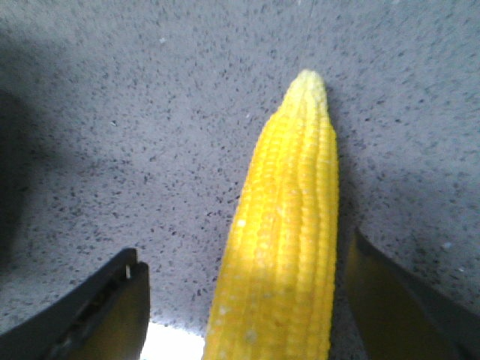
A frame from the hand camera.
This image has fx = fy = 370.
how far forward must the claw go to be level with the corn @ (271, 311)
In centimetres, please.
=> That'd be 1.7 centimetres.
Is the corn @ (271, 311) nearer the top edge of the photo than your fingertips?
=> No.
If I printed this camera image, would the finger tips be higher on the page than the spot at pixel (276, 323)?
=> Yes.
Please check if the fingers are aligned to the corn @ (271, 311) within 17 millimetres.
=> No.
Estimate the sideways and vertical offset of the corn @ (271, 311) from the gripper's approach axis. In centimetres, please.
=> You'd move 1.0 centimetres to the right and 3.0 centimetres down.
